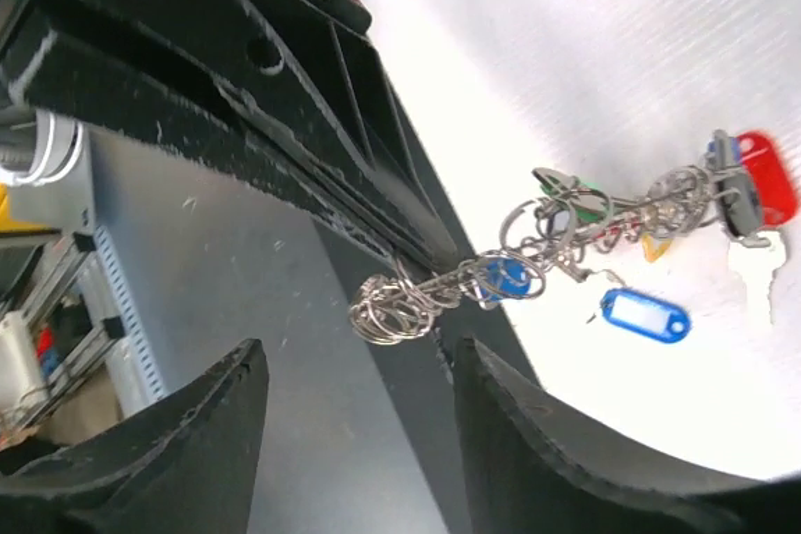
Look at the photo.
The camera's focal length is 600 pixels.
**If the photo were rotated 90 degrees counterclockwise, would the red-tagged key at pixel x=759, y=152 appear above or below the blue-tagged key at pixel x=635, y=313?**
above

**Starting your eye at the blue-tagged key at pixel x=635, y=313 in the image and moving it to the red-tagged key at pixel x=759, y=152, does your gaze move left or right?**
right

